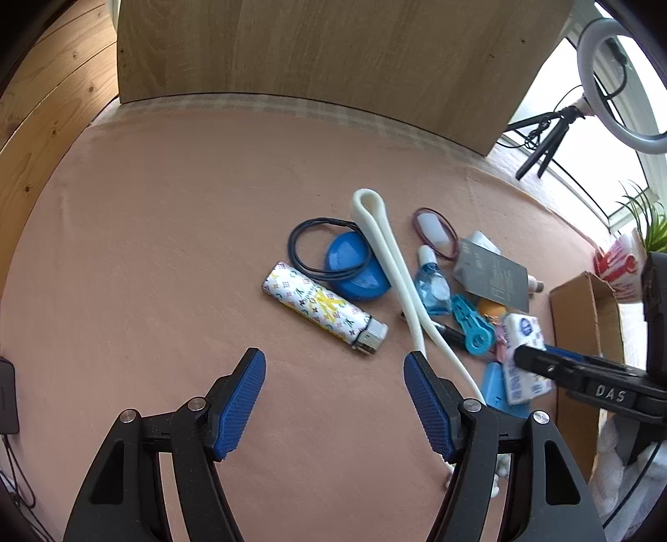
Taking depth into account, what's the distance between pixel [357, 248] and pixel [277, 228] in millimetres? Pixel [357, 248] and pixel [277, 228] are 56mm apart.
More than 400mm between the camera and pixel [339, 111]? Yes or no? No.
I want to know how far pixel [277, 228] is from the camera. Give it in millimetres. The camera sees pixel [277, 228] at a depth of 173mm.
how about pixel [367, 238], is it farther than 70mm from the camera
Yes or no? Yes.
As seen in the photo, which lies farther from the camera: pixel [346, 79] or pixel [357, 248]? Between pixel [346, 79] and pixel [357, 248], the one lying at greater depth is pixel [346, 79].
